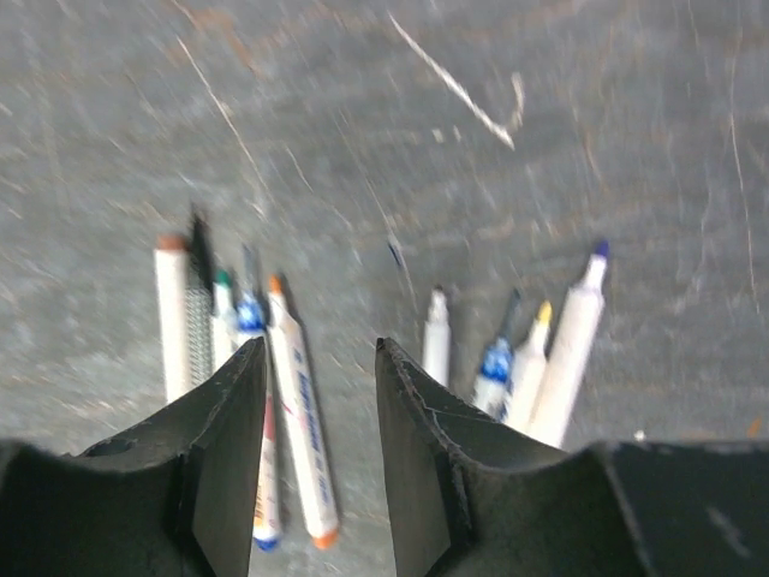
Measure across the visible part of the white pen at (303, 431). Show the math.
Physical size ≈ 11.4 cm
Endpoints: (273, 277), (327, 547)
Apparent size = sqrt((327 - 273)^2 + (547 - 277)^2) = 275 px
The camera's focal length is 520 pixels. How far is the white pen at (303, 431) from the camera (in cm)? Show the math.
Depth = focal length * physical size / apparent size = 520 * 11.4 / 275 = 21.6 cm
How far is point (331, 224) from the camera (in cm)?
21.2
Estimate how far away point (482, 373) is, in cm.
19.9
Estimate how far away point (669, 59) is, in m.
0.185
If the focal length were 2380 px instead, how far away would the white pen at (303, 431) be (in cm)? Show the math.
Depth = focal length * physical size / apparent size = 2380 * 11.4 / 275 = 98.7 cm
